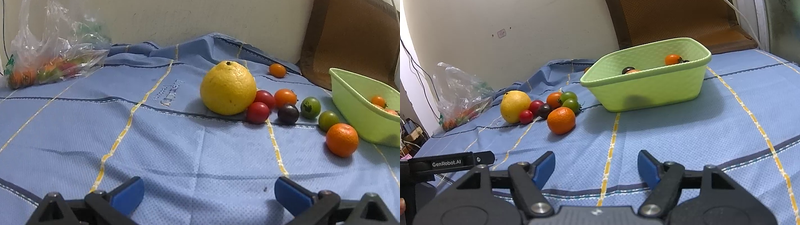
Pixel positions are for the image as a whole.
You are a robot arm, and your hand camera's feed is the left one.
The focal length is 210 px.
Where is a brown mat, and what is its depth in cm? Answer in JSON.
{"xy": [350, 33], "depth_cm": 40.1}
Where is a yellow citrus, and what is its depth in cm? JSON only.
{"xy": [228, 89], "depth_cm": 21.6}
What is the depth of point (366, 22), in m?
0.376
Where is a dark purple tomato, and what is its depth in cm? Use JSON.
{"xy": [288, 113], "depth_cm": 23.5}
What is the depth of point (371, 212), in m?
0.068
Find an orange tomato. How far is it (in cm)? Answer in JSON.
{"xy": [285, 98], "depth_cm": 25.8}
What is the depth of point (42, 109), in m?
0.223
